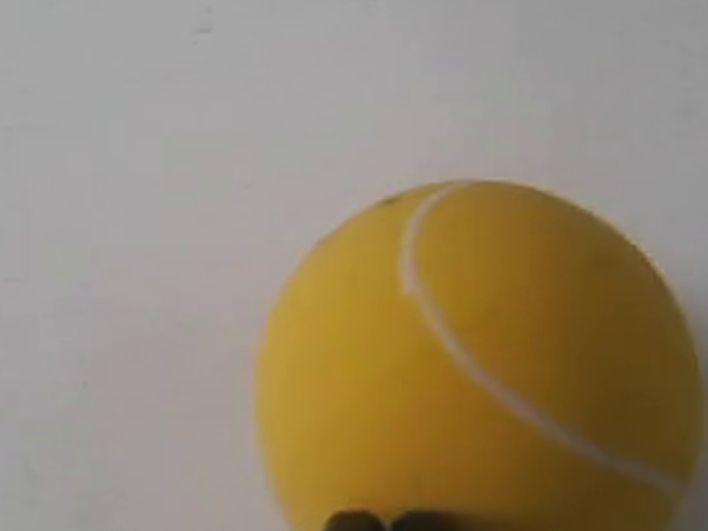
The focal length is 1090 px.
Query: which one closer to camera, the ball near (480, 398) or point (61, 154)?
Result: The ball near (480, 398)
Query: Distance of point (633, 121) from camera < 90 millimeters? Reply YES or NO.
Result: NO
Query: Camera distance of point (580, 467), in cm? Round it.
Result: 12 centimeters
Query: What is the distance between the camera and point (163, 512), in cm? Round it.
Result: 17 centimeters
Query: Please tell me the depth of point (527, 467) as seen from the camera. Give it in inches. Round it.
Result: 4 inches
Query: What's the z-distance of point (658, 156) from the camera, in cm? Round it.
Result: 20 centimeters
